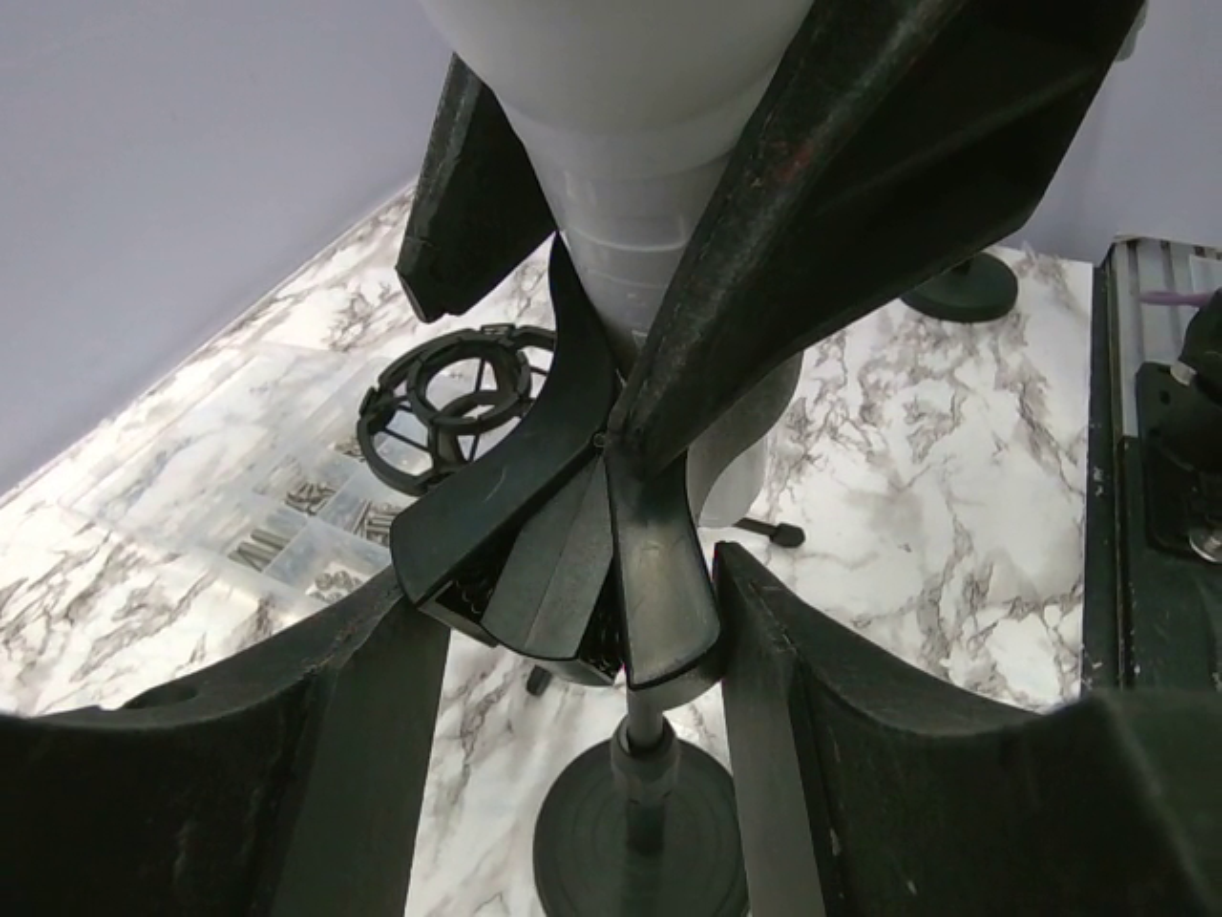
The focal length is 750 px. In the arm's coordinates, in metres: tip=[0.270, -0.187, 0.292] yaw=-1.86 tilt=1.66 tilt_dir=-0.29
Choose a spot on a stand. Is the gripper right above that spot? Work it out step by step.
Stand: at (638, 820)
Where the gripper would land: (584, 561)
Error right in the image ≈ 0.005 m
Error up in the image ≈ 0.039 m, ignoring height (the point only appears below the landing spot because of the viewpoint)
Image right, in the arm's axes = (cos(yaw), sin(yaw)) = (cos(-1.86), sin(-1.86)) = (-0.285, -0.958)
Image up, in the arm's axes = (-sin(yaw), cos(yaw)) = (0.958, -0.285)
Move = error right × image right + error up × image up = 0.005 × (-0.285, -0.958) + 0.039 × (0.958, -0.285) = (0.036, -0.016) m
Target = tip + move = (0.270, -0.187) + (0.036, -0.016) = (0.306, -0.203) m
Length of the move = √(0.036² + (-0.016)²) = 0.039 m
Lined up (within 0.02 m)? 0.039 ≥ 0.02, so no
